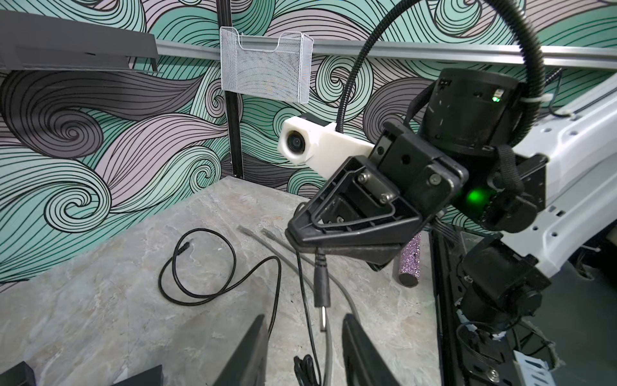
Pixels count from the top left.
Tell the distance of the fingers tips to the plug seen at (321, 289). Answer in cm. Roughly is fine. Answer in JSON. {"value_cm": 2}
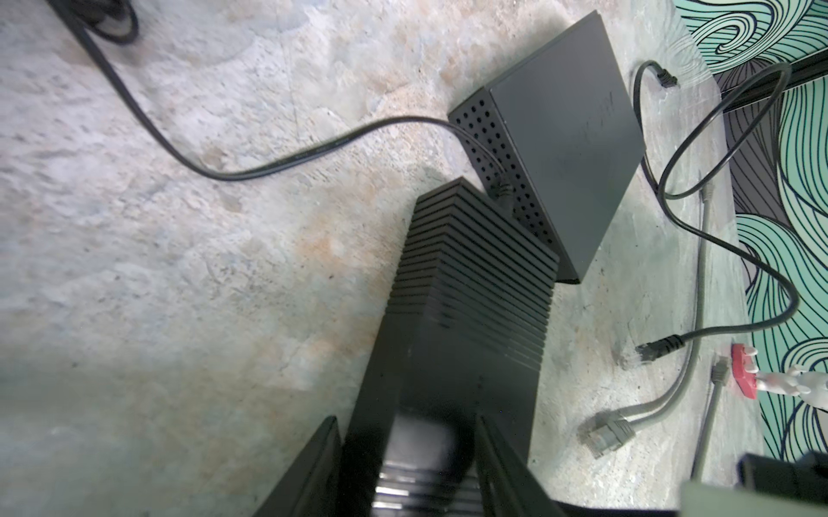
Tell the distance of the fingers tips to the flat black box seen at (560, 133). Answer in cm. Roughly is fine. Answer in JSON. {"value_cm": 15}
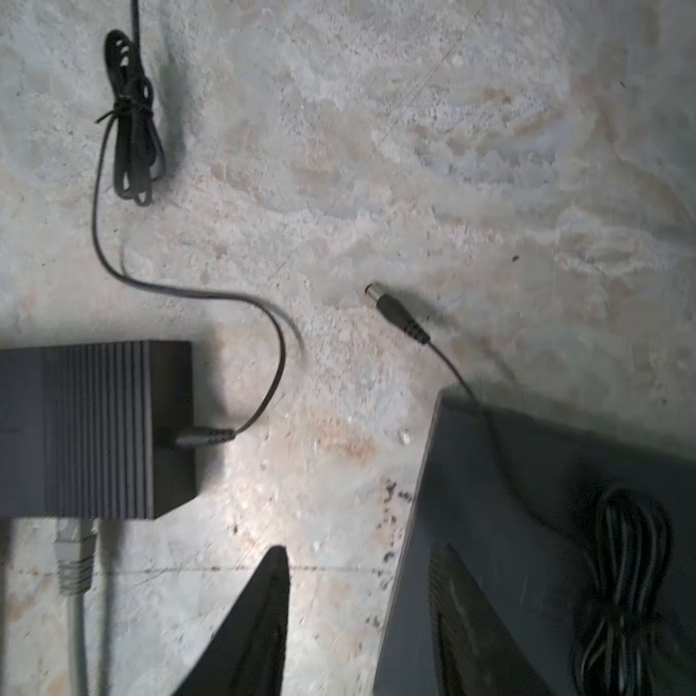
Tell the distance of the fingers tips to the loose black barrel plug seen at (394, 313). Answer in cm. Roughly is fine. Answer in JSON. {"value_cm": 9}
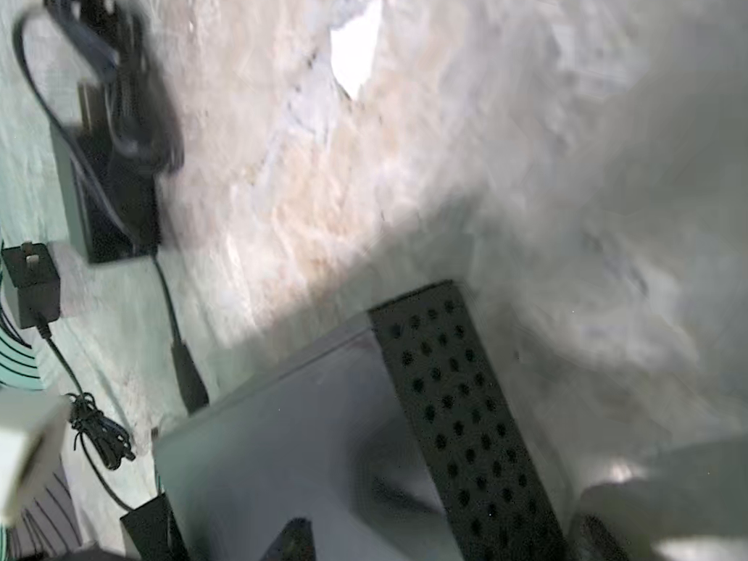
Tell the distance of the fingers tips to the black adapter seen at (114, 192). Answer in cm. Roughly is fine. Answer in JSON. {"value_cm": 18}
